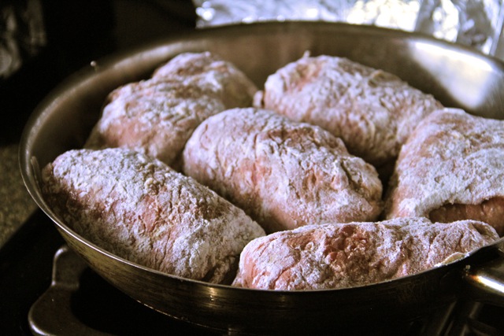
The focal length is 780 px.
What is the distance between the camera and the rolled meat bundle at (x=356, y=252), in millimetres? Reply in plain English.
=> The distance from the camera to the rolled meat bundle at (x=356, y=252) is 341 mm.
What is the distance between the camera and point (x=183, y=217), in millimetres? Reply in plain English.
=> The distance from the camera to point (x=183, y=217) is 366 mm.
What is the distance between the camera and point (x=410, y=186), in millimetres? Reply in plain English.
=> The distance from the camera to point (x=410, y=186) is 388 mm.
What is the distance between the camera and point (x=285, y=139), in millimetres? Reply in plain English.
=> The distance from the camera to point (x=285, y=139) is 405 mm.
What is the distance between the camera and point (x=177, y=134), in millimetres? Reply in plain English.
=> The distance from the camera to point (x=177, y=134) is 426 mm.
